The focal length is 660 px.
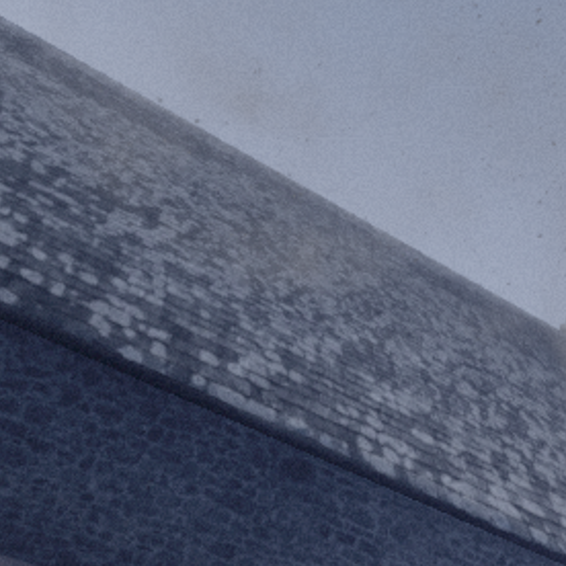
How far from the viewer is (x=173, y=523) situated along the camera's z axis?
11.0 m

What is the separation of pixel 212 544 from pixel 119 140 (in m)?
8.91

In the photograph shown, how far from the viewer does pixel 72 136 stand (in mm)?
14444

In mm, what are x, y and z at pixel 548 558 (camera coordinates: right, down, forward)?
(5168, 5110, 13546)

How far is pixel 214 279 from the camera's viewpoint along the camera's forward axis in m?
13.3

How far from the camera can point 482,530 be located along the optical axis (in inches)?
513

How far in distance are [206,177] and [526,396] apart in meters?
9.86

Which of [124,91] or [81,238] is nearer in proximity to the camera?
[81,238]

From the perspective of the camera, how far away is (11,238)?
11046 millimetres

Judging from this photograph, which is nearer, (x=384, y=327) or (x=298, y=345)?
(x=298, y=345)

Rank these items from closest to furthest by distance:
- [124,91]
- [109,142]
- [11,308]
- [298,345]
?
1. [11,308]
2. [298,345]
3. [109,142]
4. [124,91]

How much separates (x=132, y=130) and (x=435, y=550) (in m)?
11.2

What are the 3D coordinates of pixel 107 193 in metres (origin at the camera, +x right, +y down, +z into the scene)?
(-3.51, -1.92, 13.50)

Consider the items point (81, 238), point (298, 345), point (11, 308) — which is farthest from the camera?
point (298, 345)

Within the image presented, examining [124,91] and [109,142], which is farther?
[124,91]

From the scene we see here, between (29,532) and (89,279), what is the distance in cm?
364

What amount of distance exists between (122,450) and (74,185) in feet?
17.1

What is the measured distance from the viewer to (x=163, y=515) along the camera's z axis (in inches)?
432

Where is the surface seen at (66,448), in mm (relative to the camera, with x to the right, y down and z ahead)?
(-3097, 2254, 10513)

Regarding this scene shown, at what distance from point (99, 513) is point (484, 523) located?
678 cm

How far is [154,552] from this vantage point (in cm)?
1093

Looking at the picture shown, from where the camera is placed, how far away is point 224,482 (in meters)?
11.3

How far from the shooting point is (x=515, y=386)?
1729 centimetres
